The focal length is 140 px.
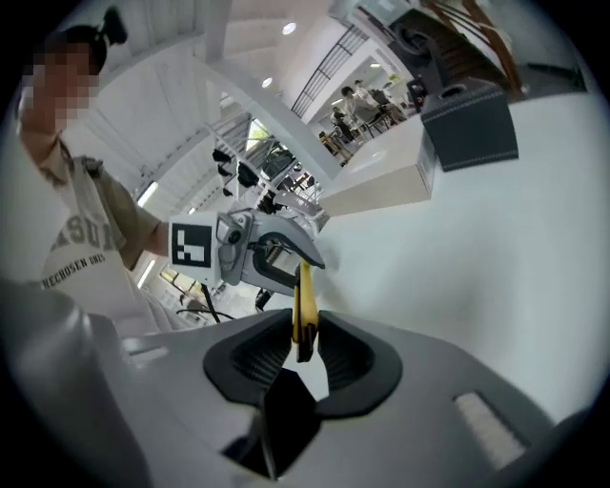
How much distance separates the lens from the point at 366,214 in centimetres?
25.9

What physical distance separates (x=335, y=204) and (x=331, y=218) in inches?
2.10

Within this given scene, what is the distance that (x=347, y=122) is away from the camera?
4.472 meters

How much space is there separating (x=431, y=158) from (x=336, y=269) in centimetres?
24.6

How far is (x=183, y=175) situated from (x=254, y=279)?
3857 mm

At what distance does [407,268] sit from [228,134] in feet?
6.863

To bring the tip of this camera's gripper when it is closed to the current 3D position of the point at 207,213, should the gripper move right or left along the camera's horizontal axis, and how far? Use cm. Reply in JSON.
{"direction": "left", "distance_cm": 10.8}

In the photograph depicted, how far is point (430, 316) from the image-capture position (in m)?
0.090

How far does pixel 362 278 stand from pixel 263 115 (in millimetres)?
1696

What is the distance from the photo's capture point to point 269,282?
0.185 metres

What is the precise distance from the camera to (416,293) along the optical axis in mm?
113

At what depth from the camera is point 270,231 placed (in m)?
0.177

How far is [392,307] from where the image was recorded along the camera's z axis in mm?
121

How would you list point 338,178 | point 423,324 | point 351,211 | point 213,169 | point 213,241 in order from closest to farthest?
point 423,324
point 213,241
point 351,211
point 338,178
point 213,169

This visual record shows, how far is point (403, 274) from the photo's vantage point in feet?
0.440

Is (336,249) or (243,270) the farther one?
(336,249)

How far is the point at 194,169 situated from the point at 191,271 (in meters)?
3.951

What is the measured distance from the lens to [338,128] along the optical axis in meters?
4.532

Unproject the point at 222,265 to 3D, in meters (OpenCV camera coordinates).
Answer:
(-0.113, 0.034, 0.168)

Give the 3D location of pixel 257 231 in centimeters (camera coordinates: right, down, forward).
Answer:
(-6.6, -1.1, 17.7)

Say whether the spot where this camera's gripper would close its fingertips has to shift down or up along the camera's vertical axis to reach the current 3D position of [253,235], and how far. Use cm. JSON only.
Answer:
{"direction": "up", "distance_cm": 5.8}

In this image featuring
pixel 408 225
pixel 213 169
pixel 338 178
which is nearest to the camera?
pixel 408 225

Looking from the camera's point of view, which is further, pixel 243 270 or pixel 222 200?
pixel 222 200

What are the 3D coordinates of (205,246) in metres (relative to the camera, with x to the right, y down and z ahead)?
(-0.119, 0.008, 0.143)

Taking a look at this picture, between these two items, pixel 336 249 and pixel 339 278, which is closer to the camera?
pixel 339 278

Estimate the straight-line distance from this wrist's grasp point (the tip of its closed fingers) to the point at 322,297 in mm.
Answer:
101

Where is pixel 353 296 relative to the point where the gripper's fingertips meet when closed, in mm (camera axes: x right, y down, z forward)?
(60, 17, 57)
